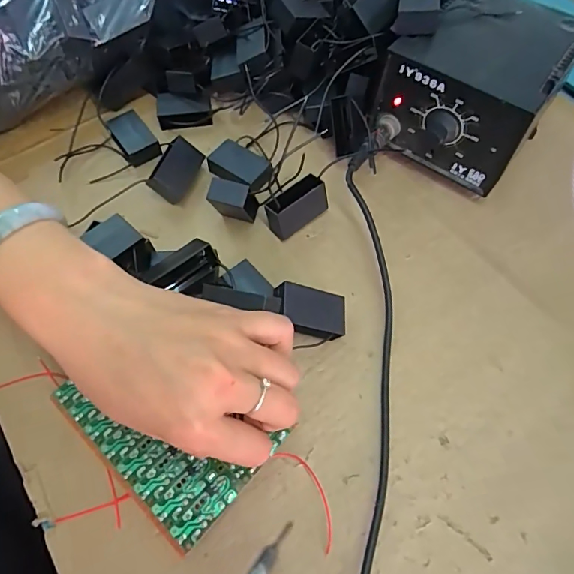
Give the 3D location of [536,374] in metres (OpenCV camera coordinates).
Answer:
(0.169, 0.059, 0.304)

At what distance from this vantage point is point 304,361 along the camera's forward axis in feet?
1.01

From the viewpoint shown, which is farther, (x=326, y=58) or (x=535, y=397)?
(x=326, y=58)

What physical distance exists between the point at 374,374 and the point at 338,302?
0.06m

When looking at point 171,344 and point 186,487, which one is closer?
point 171,344

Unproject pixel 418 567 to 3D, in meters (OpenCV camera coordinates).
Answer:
(0.073, 0.157, 0.255)

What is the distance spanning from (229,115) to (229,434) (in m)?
0.30

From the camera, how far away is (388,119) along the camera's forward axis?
13.89 inches

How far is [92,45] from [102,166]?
3.93 inches

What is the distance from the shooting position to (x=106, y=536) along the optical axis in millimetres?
261

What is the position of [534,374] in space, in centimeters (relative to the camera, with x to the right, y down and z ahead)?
(16.7, 5.9, 30.4)

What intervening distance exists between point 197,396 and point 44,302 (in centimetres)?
9.0

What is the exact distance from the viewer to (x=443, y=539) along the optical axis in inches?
10.27

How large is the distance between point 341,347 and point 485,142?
18.4cm

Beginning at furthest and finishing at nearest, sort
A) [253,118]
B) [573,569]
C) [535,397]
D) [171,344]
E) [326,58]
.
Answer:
1. [253,118]
2. [326,58]
3. [535,397]
4. [573,569]
5. [171,344]

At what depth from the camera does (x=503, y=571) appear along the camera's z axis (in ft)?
0.83

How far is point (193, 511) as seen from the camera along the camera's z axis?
25.7 centimetres

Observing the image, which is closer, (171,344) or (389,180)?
(171,344)

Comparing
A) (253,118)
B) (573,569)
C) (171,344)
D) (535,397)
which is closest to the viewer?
(171,344)

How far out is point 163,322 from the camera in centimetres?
21.2

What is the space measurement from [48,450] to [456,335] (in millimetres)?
279

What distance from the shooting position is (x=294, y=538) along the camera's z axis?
0.26 metres

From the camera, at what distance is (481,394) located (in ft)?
0.97
